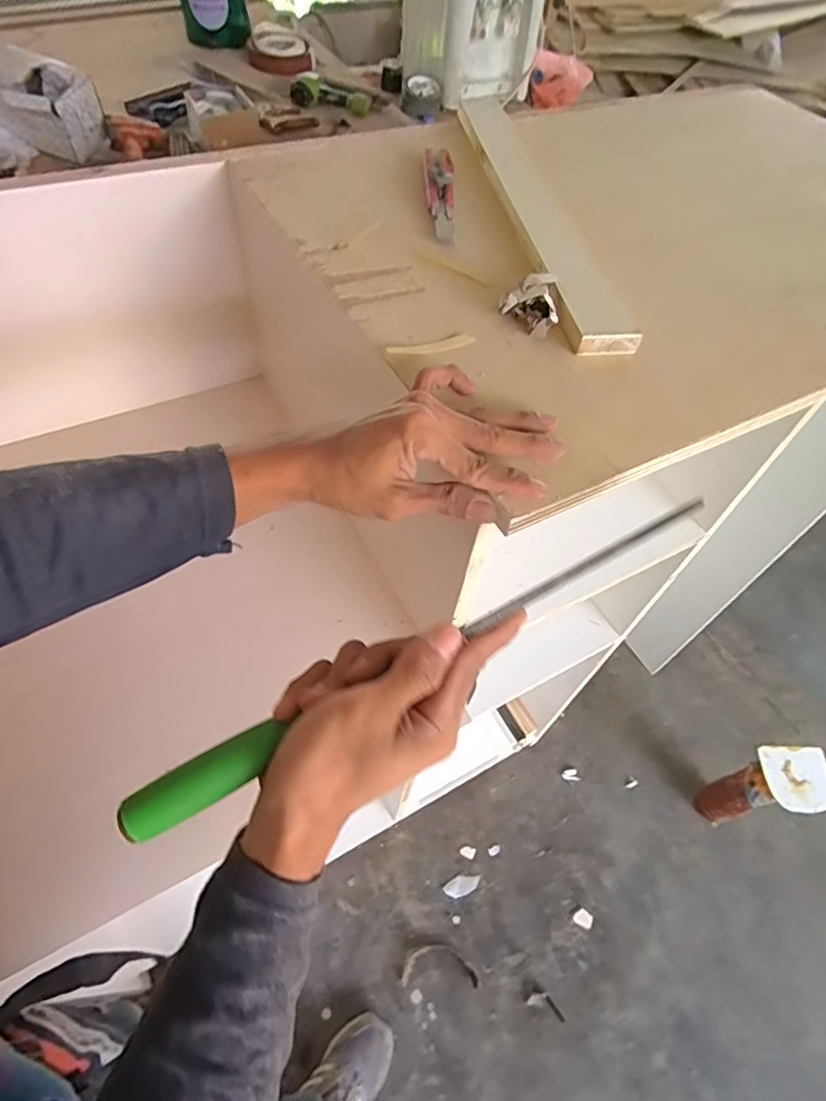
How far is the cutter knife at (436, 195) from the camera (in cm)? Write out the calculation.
Edges: (439, 148), (439, 241)
Actual size parallel to the image plane ≈ 9.0 cm
Apparent size = 241 − 148 = 93 px
Focal length ≈ 580 px
Depth = focal length × actual size ÷ apparent size = 580 × 9.0 ÷ 93 = 56.1 cm
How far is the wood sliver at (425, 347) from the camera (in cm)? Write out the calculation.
Edges: (385, 355), (475, 338)
Actual size parallel to the image plane ≈ 7.0 cm
Apparent size = √((475 − 385)² + (355 − 338)²) = 92 px
Depth = focal length × actual size ÷ apparent size = 580 × 7.0 ÷ 92 = 44.1 cm
